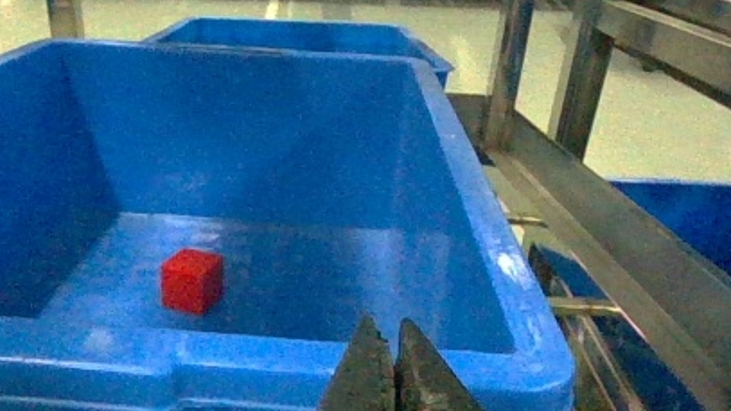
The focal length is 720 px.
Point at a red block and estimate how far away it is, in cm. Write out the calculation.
Position in the image: (191, 271)
Edges: (193, 250), (193, 313)
Size in pixels = 313 − 250 = 63 px
True size ≈ 4.8 cm
Depth = focal length × true size / size in pixels = 720 × 4.8 / 63 = 54.9 cm
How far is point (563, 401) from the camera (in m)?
0.209
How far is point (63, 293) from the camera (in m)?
0.564
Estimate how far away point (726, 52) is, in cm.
68.9
